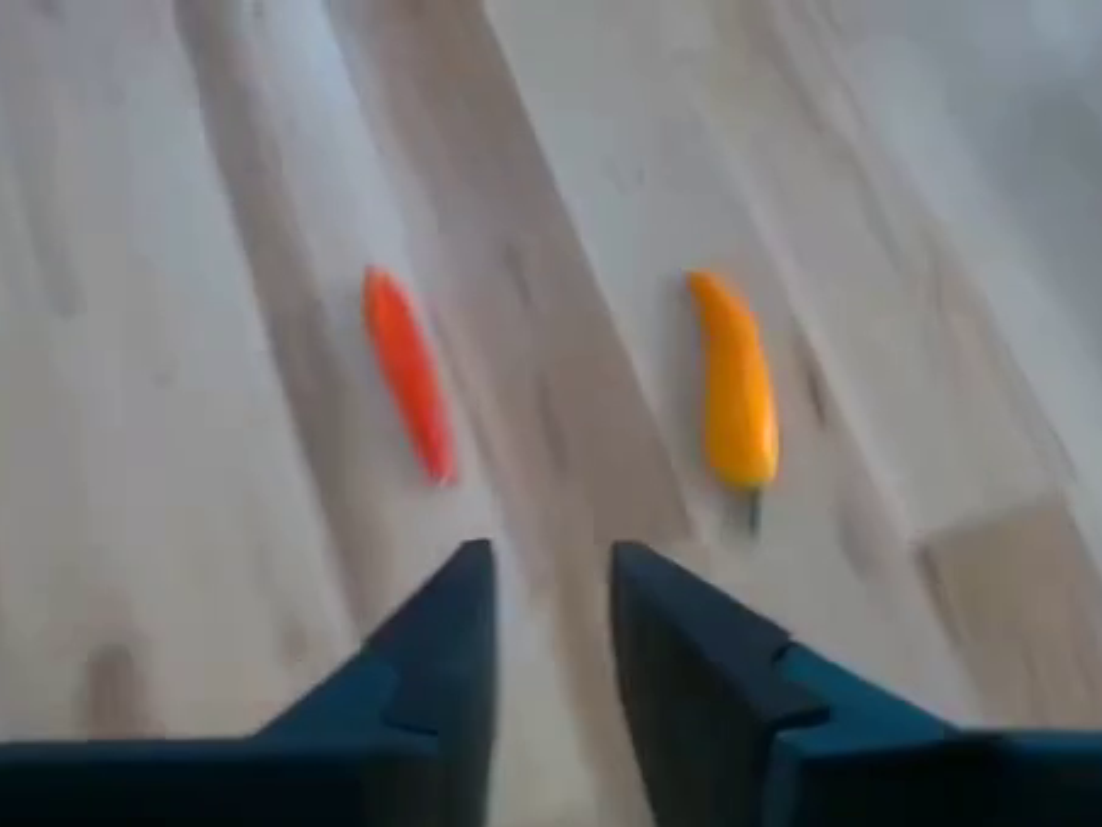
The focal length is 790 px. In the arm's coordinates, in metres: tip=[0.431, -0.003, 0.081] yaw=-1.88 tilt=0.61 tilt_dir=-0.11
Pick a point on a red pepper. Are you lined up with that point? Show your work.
Red pepper: at (407, 373)
Where the gripper would land if it went straight down: (581, 595)
Offset right in the image ~ -0.042 m
Offset up in the image ~ 0.055 m
Image right, in the arm's axes = (cos(yaw), sin(yaw)) = (cos(-1.88), sin(-1.88)) = (-0.304, -0.953)
Image up, in the arm's axes = (-sin(yaw), cos(yaw)) = (0.953, -0.304)
Move = offset right * image right + offset up * image up = -0.042 * (-0.304, -0.953) + 0.055 * (0.953, -0.304) = (0.065, 0.023) m
New position = tip + move = (0.431, -0.003) + (0.065, 0.023) = (0.496, 0.020) m
Distance to move = sqrt(0.065**2 + 0.023**2) = 0.069 m
Lined up (within 0.02 m)? 0.069 >= 0.02, so no
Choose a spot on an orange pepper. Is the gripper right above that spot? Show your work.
Orange pepper: at (735, 385)
Where the gripper would land if it went straight down: (581, 595)
Offset right in the image ~ 0.038 m
Offset up in the image ~ 0.049 m
Image right, in the arm's axes = (cos(yaw), sin(yaw)) = (cos(-1.88), sin(-1.88)) = (-0.304, -0.953)
Image up, in the arm's axes = (-sin(yaw), cos(yaw)) = (0.953, -0.304)
Move = offset right * image right + offset up * image up = 0.038 * (-0.304, -0.953) + 0.049 * (0.953, -0.304) = (0.035, -0.051) m
New position = tip + move = (0.431, -0.003) + (0.035, -0.051) = (0.466, -0.054) m
Distance to move = sqrt(0.035**2 + (-0.051)**2) = 0.062 m
Lined up (within 0.02 m)? 0.062 >= 0.02, so no
